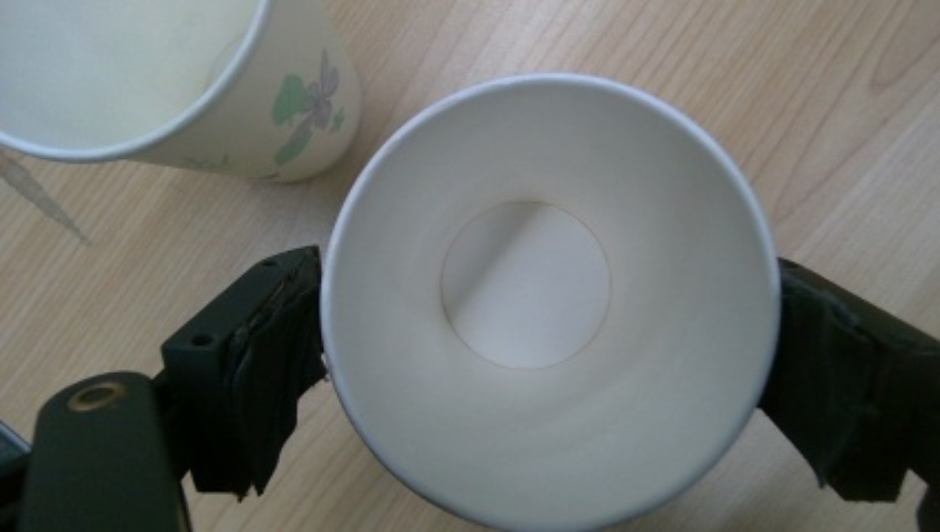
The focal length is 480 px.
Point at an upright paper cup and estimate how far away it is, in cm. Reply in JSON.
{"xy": [548, 300], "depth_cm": 14.7}
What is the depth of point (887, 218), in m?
0.146
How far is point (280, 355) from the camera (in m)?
0.077
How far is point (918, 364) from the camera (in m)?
0.060
